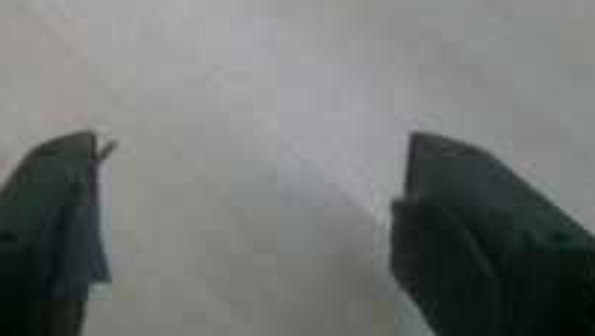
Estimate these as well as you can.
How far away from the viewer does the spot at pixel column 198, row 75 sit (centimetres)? 13.9 centimetres
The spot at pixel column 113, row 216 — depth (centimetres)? 13.3 centimetres
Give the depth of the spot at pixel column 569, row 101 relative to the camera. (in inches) 5.6 inches
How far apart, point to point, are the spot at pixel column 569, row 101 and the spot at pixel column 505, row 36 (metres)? 0.019 metres
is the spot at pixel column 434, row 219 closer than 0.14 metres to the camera Yes
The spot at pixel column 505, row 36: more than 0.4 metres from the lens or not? No
